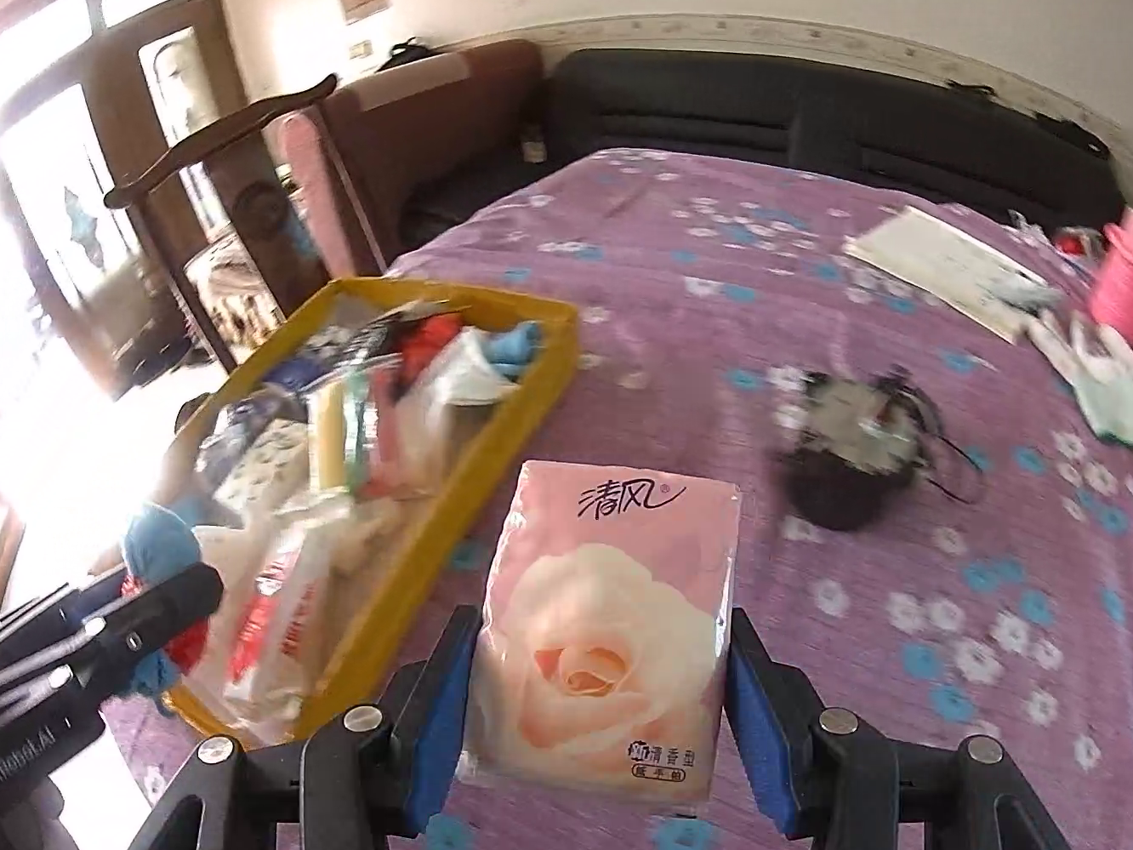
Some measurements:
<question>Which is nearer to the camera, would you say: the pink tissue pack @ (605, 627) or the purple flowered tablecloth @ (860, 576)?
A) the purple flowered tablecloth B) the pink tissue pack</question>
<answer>B</answer>
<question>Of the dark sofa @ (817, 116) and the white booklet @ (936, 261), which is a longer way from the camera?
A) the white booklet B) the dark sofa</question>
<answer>B</answer>
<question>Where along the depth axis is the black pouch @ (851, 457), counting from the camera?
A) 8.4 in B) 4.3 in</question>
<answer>A</answer>
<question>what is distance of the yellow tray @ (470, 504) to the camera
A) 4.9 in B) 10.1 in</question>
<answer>B</answer>
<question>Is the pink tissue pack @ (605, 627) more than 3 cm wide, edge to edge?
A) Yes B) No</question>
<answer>A</answer>
